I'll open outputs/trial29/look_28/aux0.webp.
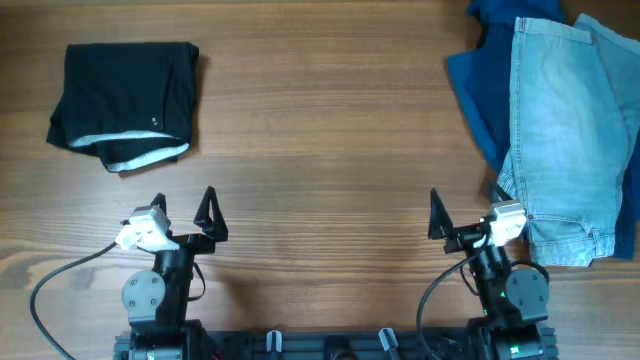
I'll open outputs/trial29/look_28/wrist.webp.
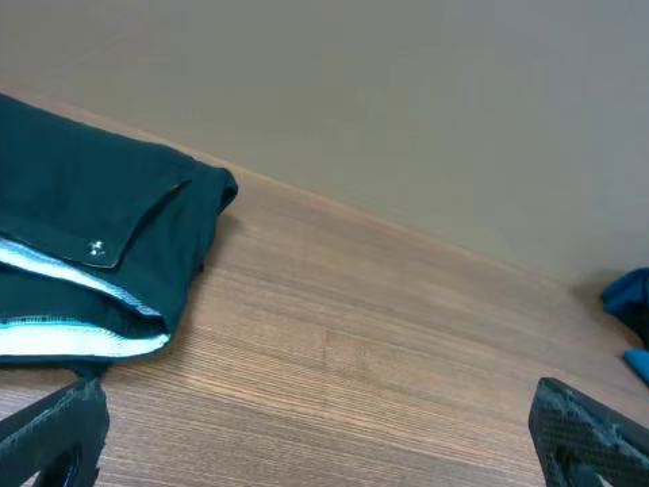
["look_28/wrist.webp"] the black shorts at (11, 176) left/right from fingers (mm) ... 229 to the left
